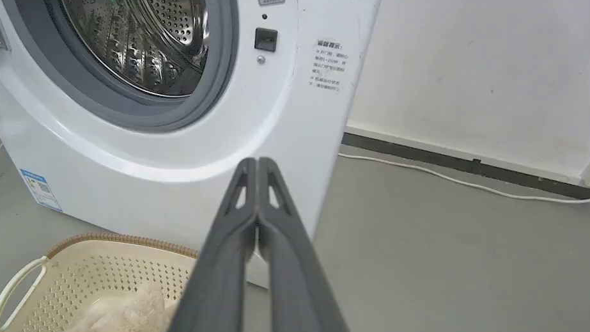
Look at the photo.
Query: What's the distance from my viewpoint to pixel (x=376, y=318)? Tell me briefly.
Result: I'd say 616 mm.
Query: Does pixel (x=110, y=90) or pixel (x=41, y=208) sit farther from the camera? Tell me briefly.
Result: I think pixel (x=41, y=208).
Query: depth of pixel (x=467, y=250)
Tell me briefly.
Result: Looks like 758 mm.
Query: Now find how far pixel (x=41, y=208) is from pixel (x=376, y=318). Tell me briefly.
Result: 760 mm
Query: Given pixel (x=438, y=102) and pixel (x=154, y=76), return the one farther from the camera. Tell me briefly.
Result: Pixel (x=438, y=102) is further away.
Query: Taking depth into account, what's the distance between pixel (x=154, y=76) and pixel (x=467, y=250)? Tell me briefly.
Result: Approximately 750 mm.
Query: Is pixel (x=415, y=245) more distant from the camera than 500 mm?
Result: yep
